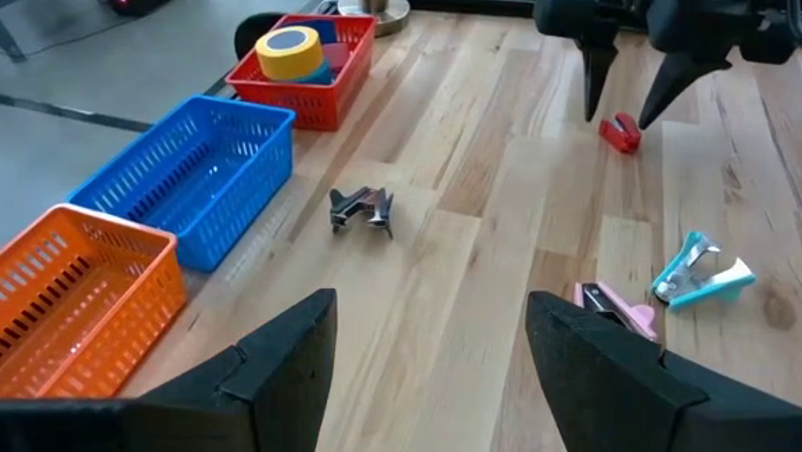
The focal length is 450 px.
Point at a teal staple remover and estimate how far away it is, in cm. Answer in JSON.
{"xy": [682, 286], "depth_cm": 29.1}
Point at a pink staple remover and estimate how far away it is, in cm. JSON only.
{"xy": [594, 294], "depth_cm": 28.9}
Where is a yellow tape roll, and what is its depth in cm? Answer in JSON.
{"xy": [287, 47], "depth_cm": 41.6}
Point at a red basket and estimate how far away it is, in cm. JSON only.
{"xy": [322, 103], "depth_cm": 42.1}
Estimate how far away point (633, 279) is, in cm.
30.8
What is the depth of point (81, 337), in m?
0.308
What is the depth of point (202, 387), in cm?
6.2
